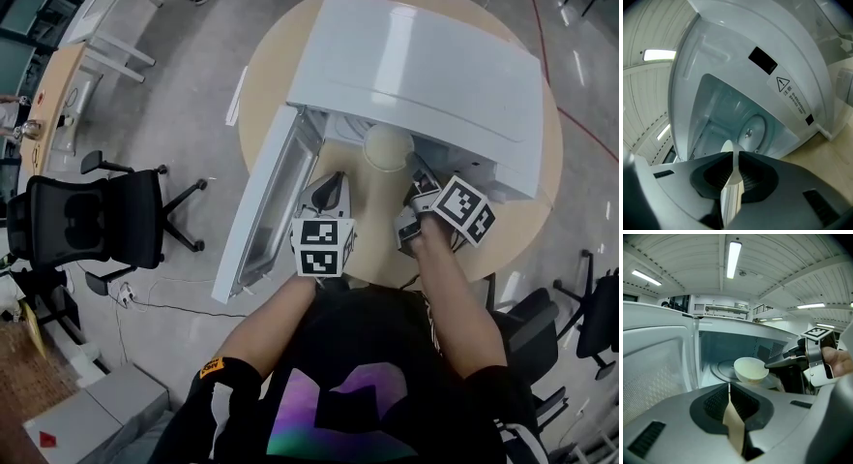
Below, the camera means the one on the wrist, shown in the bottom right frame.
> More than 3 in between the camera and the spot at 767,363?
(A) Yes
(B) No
A
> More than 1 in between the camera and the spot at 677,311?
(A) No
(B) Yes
B
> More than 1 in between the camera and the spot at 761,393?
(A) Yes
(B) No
A
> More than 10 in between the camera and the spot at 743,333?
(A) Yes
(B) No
B
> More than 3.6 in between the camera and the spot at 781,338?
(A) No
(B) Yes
B
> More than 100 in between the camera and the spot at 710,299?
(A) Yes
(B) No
A
